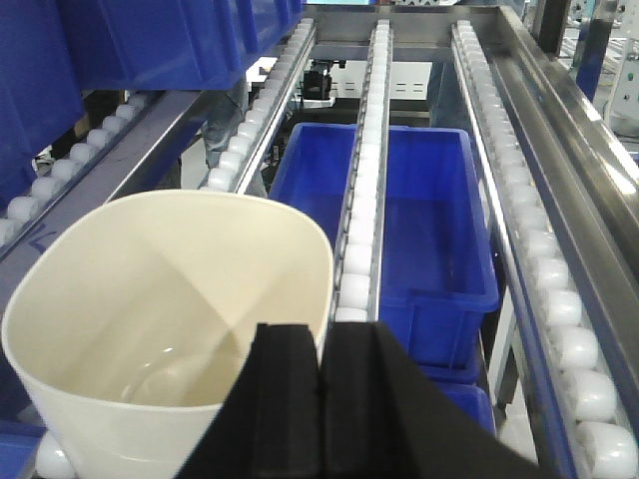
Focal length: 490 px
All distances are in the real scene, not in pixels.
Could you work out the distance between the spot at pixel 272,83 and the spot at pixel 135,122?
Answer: about 19.1 centimeters
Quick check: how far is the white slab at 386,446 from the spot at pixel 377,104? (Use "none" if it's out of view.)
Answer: none
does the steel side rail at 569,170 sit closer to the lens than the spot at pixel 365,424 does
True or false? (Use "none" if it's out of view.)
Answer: false
